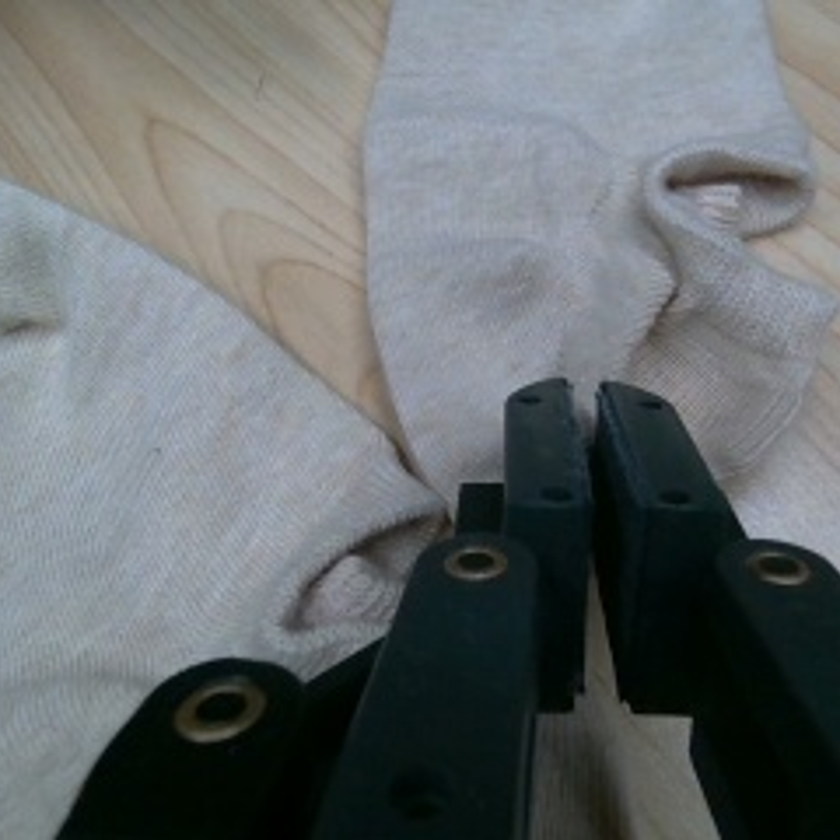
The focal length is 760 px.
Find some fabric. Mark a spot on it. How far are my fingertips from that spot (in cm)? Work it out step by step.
Where the fingertips would meet: at (580, 464), depth: about 11.2 cm
Fabric: at (586, 131), depth: about 14.3 cm
Ahead = object depth - fingertip depth = 14.3 - 11.2 = 3.1 cm
Right of the fingertips: about 0.4 cm
Down from the fingertips: about -6.1 cm
Straight-line distance = sqrt(ahead^2 + right^2 + down^2) = sqrt(3.1^2 + 0.4^2 + (-6.1)^2) = 6.9 cm
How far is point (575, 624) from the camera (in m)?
0.077
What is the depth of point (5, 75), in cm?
15.7
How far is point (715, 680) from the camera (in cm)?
7.0
